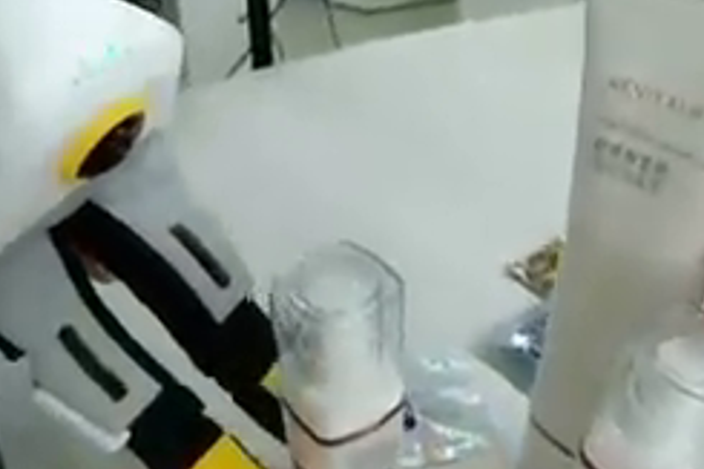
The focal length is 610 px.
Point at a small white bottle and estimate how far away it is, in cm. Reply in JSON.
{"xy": [337, 306], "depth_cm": 13.9}
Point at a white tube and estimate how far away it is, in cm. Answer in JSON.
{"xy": [688, 73], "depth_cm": 13.0}
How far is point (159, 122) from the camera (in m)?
0.153
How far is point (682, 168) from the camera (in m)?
0.139
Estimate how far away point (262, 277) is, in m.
0.345
